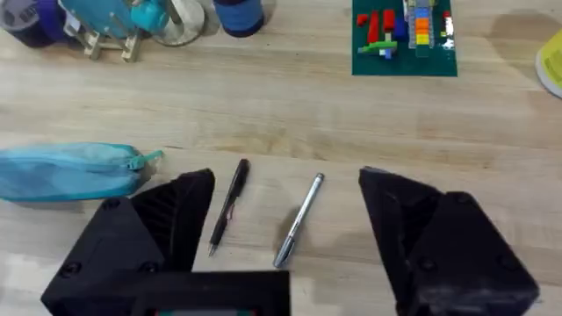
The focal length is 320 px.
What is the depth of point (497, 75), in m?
0.488
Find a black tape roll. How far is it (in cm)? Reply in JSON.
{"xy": [20, 23], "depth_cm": 58.1}
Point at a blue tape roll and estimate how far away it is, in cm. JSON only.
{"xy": [239, 12], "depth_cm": 49.1}
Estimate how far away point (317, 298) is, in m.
0.418
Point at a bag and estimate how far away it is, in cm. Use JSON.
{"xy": [76, 170], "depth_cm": 44.0}
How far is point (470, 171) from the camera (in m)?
0.449
